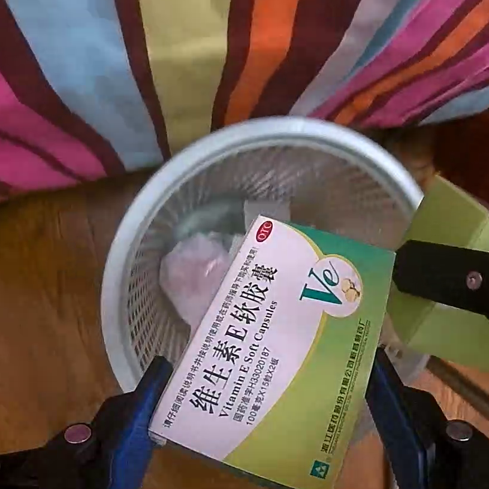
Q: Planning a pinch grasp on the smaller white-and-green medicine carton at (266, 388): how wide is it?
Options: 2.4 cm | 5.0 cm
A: 5.0 cm
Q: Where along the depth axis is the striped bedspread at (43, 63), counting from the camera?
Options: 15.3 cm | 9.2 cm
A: 9.2 cm
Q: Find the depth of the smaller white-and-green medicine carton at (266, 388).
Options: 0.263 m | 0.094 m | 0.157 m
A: 0.094 m
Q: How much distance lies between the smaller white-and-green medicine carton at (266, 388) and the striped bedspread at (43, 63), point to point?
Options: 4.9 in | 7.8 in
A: 4.9 in
